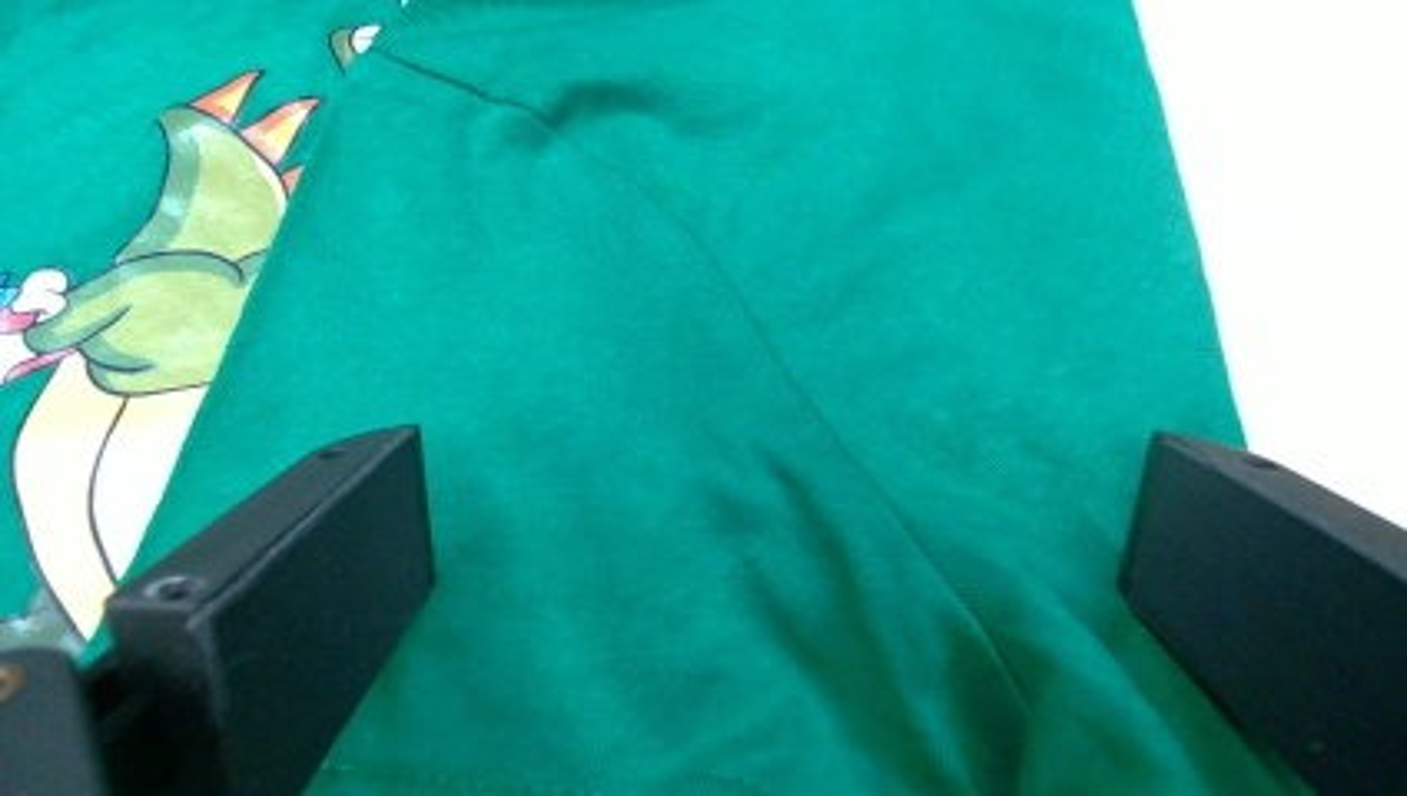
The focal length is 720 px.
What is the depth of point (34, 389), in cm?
11.2
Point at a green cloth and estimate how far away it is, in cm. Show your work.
Pixel: (744, 257)
Opposite edges: (206, 399), (1228, 394)
Size in pixels = √((1228 - 206)² + (399 - 394)²) = 1022 px
True size ≈ 14.4 cm
Distance from the camera = focal length × true size / size in pixels = 720 × 14.4 / 1022 = 10.1 cm
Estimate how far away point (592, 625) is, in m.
0.08
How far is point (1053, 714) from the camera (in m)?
0.08
